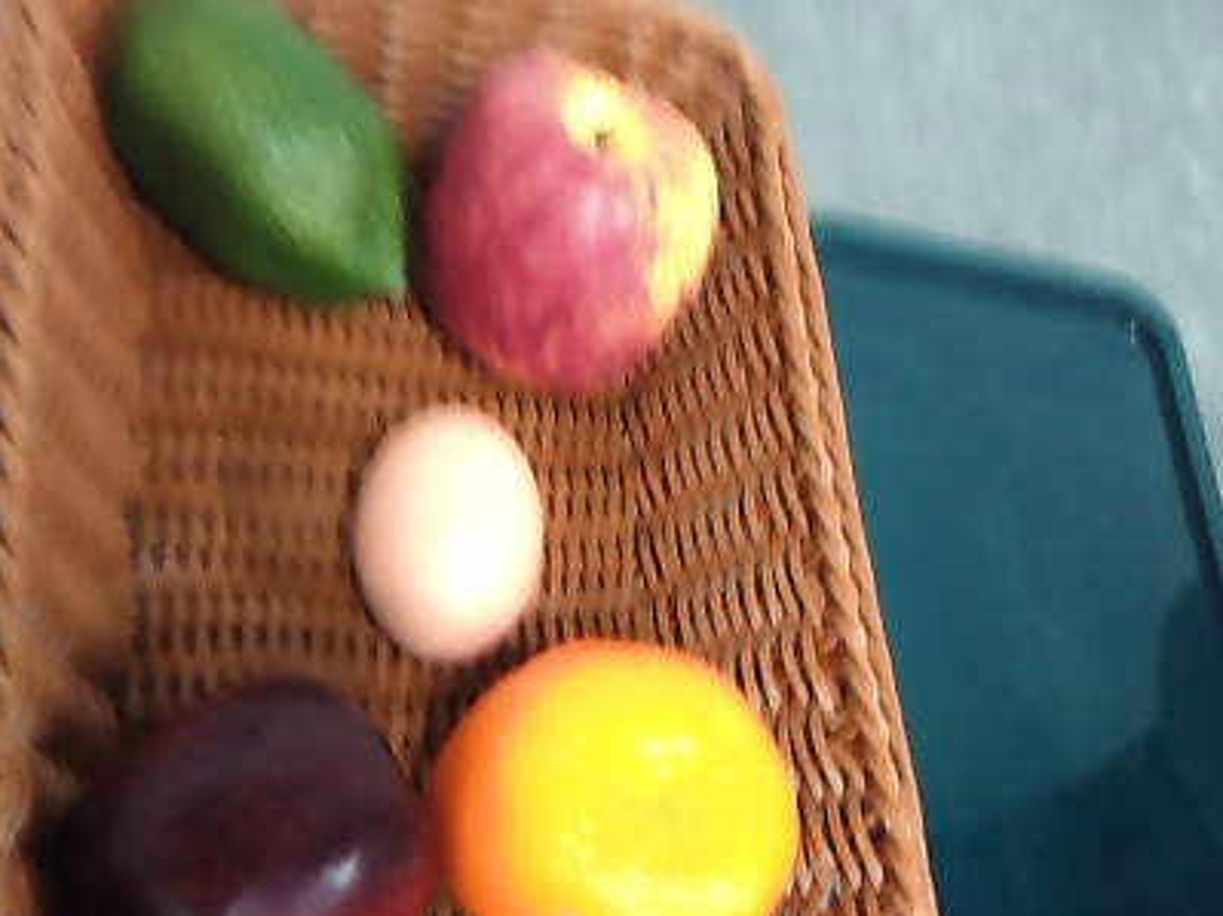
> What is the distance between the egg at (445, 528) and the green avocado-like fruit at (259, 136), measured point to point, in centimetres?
About 9.8 cm
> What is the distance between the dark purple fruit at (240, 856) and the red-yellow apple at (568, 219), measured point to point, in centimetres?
About 16.4 cm
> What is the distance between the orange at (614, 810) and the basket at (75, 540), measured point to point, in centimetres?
About 12.2 cm
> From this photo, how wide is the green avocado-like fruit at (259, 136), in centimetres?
About 5.6 cm
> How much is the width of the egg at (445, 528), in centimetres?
About 4.3 cm
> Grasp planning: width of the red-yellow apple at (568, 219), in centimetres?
About 6.9 cm
